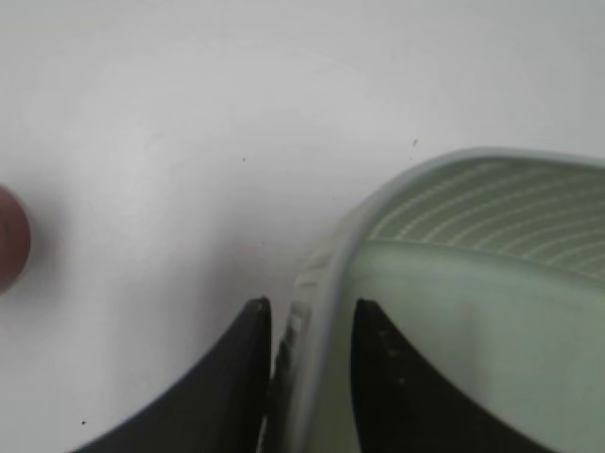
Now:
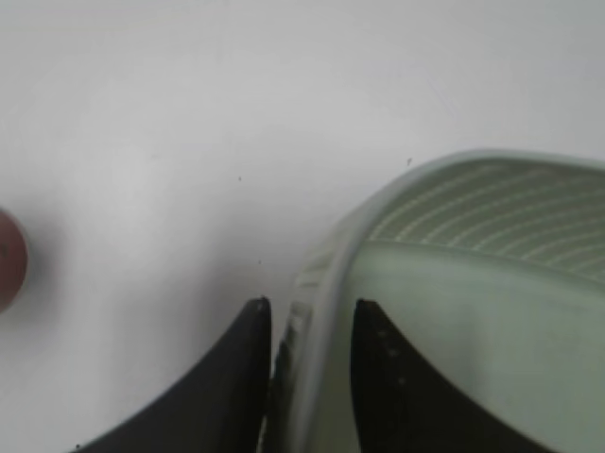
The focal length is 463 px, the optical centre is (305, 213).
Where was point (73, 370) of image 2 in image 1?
[73, 353]
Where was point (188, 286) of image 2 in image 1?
[191, 272]
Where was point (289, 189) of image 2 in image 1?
[297, 176]
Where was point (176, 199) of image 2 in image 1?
[181, 183]
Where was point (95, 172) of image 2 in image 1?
[100, 152]
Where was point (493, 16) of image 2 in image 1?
out of view
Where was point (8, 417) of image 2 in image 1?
[6, 399]
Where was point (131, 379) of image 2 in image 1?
[132, 364]
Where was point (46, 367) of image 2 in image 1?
[46, 349]
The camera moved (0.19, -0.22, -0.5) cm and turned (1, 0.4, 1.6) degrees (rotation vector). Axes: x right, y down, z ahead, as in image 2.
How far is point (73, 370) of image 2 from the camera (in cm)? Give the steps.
In image 1: (73, 353)
Lens distortion: small
With the camera's turn undone = (73, 353) rotated by (-1, -0.4, -1.6) degrees = (72, 369)
Shift in x = 72 - 73 = -1 px, too small to triangulate
Estimated depth: about 21.5 cm
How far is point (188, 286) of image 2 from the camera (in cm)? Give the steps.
In image 1: (191, 272)
Lens distortion: small
With the camera's turn undone = (191, 272) rotated by (-1, -0.4, -1.6) degrees = (189, 284)
Shift in y = 284 - 286 = -2 px, too small to triangulate
Estimated depth: about 22.6 cm
